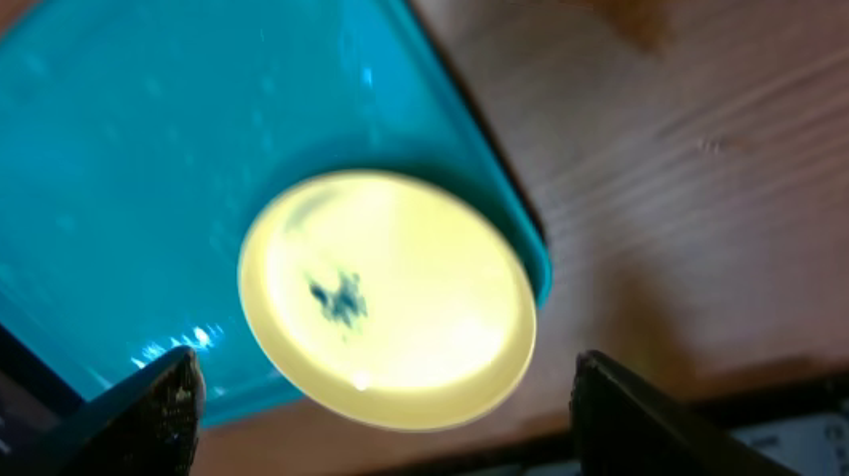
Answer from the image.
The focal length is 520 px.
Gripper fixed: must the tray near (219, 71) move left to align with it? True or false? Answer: False
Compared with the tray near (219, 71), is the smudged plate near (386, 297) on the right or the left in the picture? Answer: Right
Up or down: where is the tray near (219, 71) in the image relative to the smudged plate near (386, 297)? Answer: Up
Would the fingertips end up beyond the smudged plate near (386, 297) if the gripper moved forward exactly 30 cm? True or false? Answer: True
